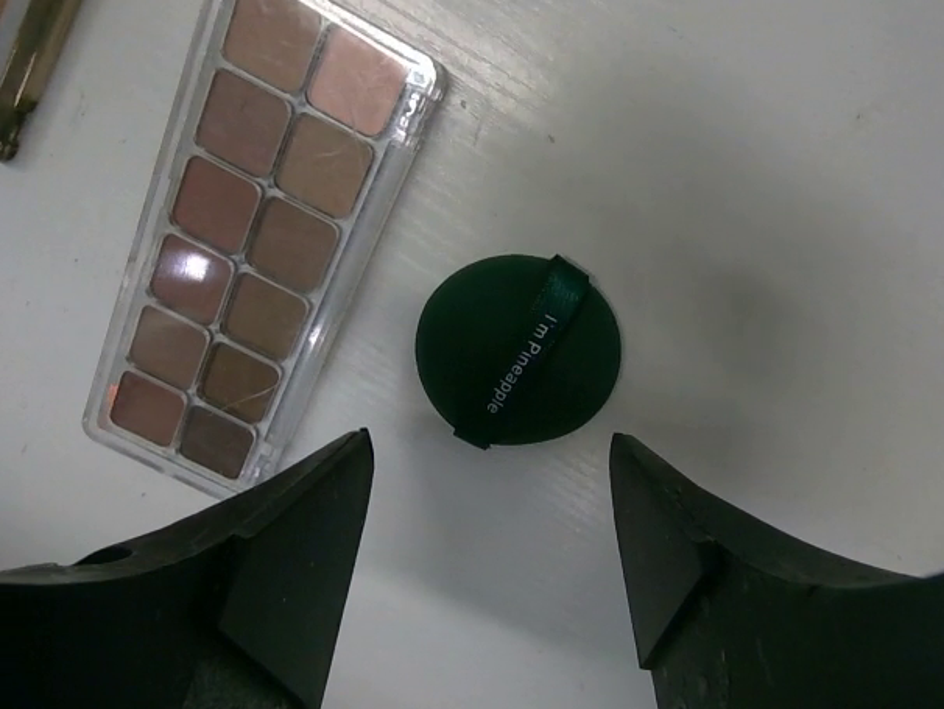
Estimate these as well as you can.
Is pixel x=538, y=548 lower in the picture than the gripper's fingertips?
yes
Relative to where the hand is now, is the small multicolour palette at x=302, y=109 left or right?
left
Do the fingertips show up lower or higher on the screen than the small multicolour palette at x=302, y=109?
lower
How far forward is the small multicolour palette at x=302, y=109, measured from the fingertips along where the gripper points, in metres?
0.057
